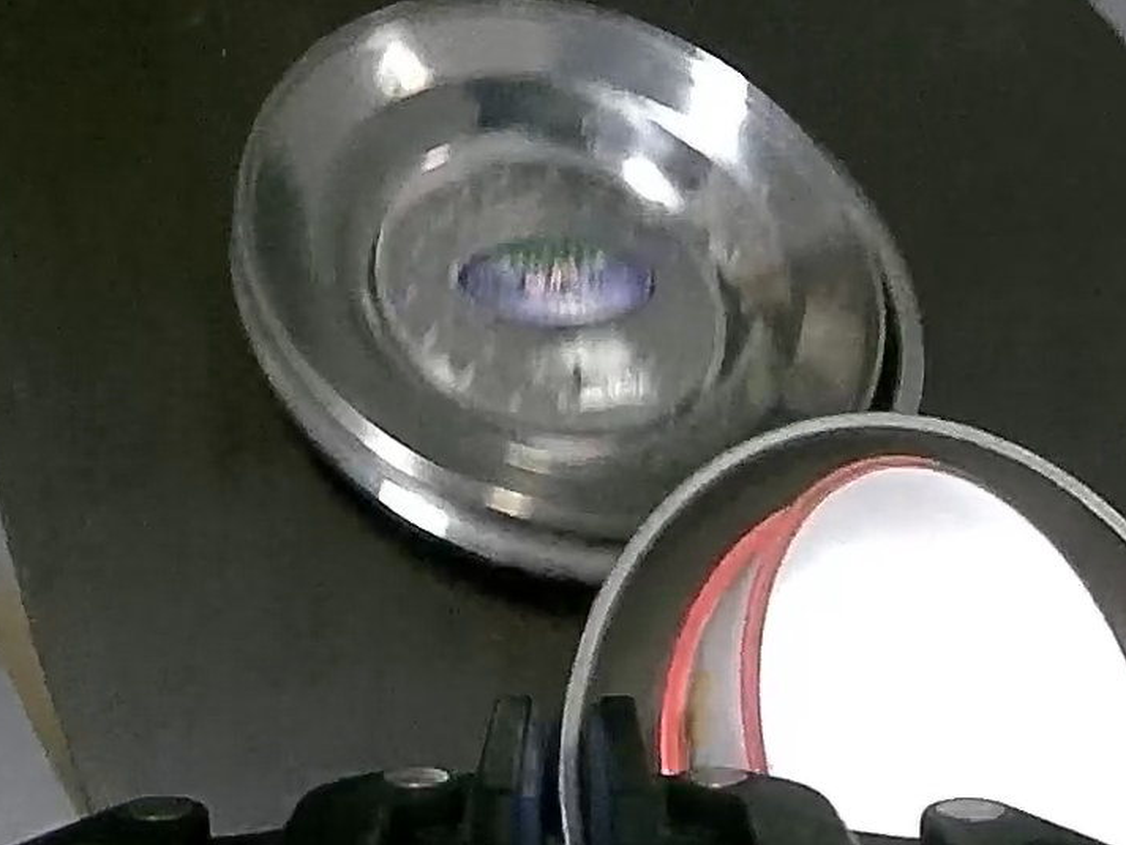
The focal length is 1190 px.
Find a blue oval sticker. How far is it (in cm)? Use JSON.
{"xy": [556, 285], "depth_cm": 29.2}
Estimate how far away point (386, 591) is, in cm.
24.7
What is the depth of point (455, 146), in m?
0.298
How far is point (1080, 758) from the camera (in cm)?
17.2
